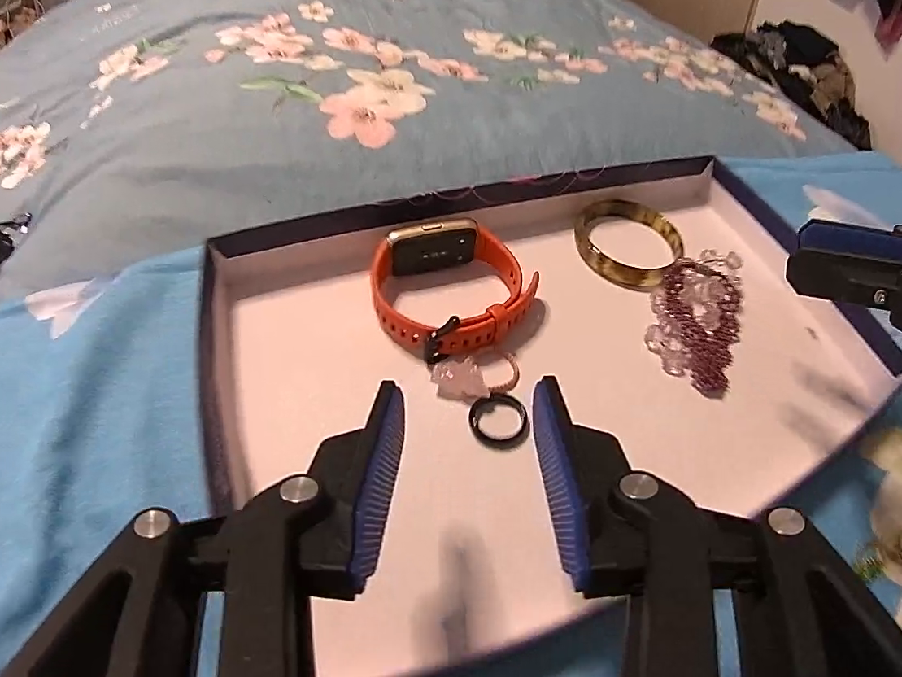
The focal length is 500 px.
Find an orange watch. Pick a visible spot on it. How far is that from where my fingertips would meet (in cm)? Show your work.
Where the fingertips would meet: pixel (466, 396), depth ≈ 13.1 cm
Orange watch: pixel (431, 246), depth ≈ 22.6 cm
Forward = object depth - fingertip depth = 22.6 - 13.1 = 9.5 cm
Right of the fingertips ≈ -1.6 cm
Down from the fingertips ≈ -4.4 cm
Total distance = √(forward² + right² + down²) = √(9.5² + (-1.6)² + (-4.4)²) = 10.6 cm
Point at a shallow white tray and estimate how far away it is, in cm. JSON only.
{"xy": [468, 580], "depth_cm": 14.0}
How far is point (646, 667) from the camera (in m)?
0.041
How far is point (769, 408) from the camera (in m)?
0.193
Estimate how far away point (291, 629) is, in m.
0.048
